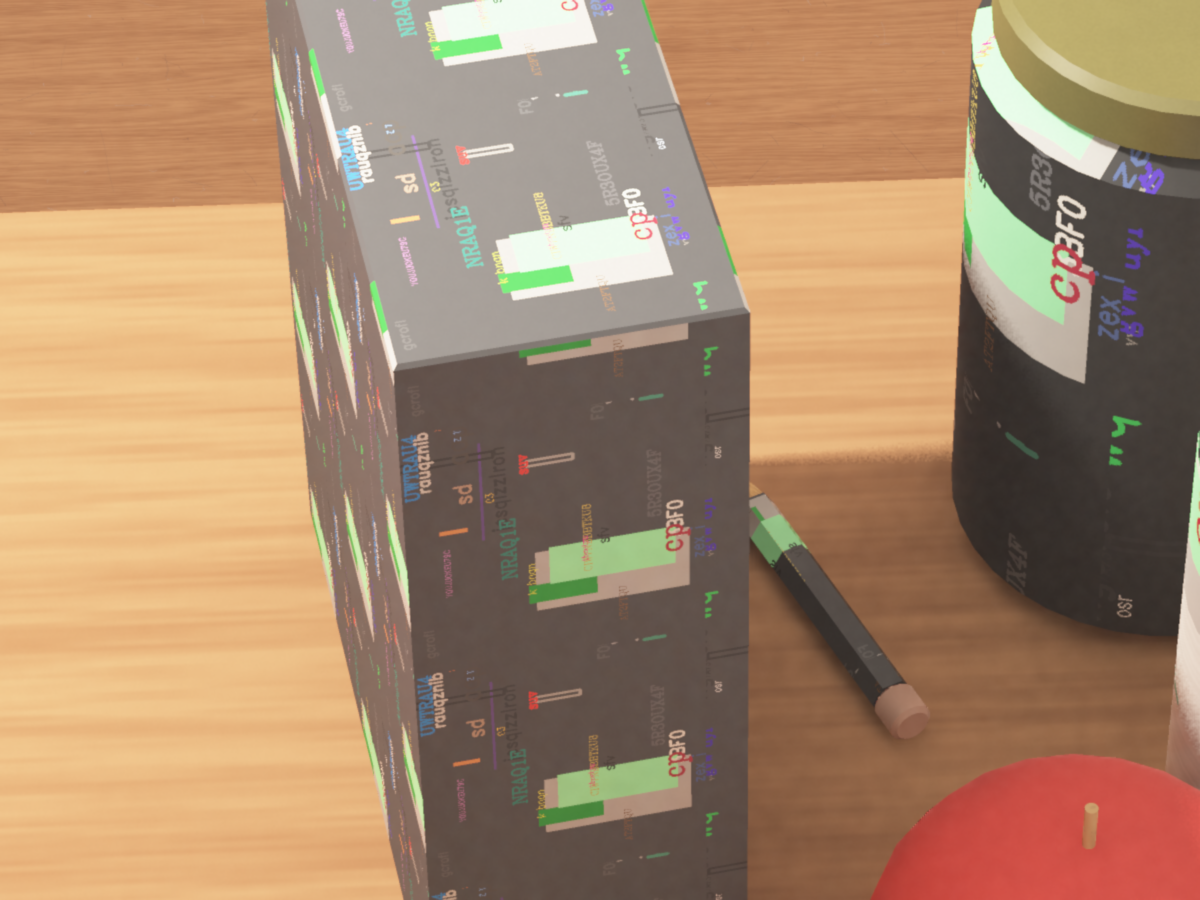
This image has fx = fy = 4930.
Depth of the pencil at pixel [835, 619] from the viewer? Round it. 41 in
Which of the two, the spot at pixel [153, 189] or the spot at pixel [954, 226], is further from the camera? the spot at pixel [153, 189]
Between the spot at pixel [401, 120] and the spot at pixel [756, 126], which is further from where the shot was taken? the spot at pixel [756, 126]
